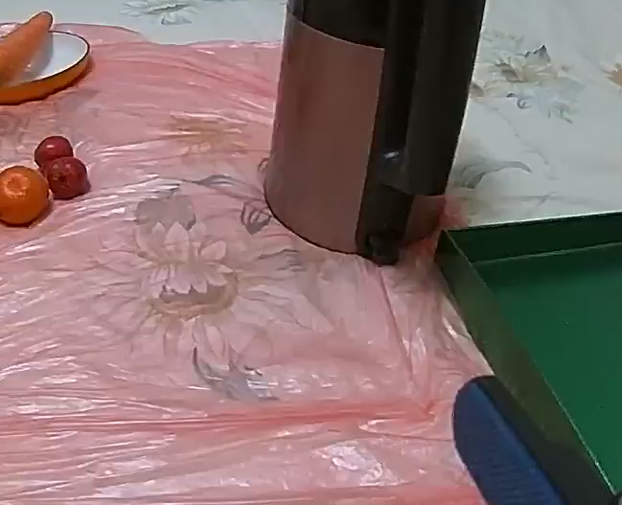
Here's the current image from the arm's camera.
Input: Tell me the distance from the camera to the pink plastic sheet at (183, 428). Report lengths in cm. Round it.
Output: 28
Input: Estimate depth: point (584, 166). Report lengths in cm. Round it.
Output: 53
Input: Camera-to-point (71, 318) range, in cm? Round it.
Output: 32
Input: how far is the pink plastic sheet at (183, 428) from point (426, 489) in real life
Report lengths in cm. Round it.
Output: 12
